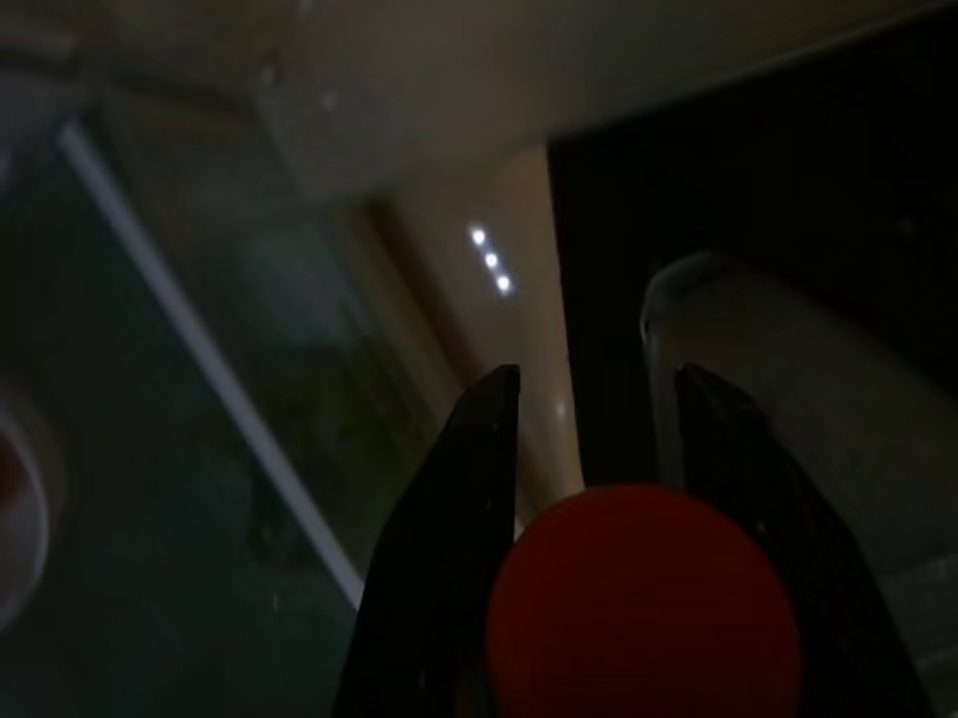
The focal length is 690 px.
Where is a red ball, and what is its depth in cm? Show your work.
Pixel: (637, 606)
Edge pixels: (491, 601), (787, 601)
Size in pixels = 787 - 491 = 296 px
Actual size ≈ 2.9 cm
Distance = focal length × actual size / size in pixels = 690 × 2.9 / 296 = 6.8 cm
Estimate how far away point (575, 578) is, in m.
0.067
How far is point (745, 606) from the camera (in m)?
0.065
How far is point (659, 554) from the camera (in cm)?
6.9
